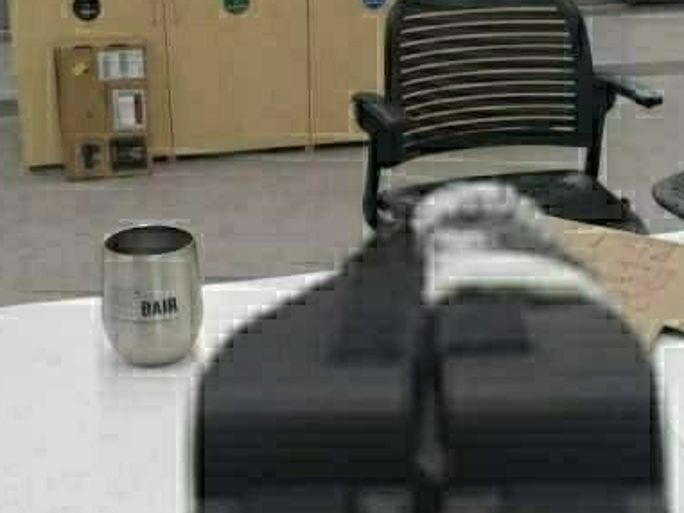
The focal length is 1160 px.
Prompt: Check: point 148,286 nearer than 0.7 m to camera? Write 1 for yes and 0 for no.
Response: 0

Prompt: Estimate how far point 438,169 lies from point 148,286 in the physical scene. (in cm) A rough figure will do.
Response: Somewhere around 286 cm.

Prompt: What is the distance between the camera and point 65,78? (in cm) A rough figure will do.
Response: Looks like 365 cm.

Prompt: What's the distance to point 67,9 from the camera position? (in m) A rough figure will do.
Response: Its depth is about 3.72 m.

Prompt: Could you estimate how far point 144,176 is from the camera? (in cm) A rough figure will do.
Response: I'd say 384 cm.

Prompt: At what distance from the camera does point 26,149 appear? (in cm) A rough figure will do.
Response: Estimated at 389 cm.

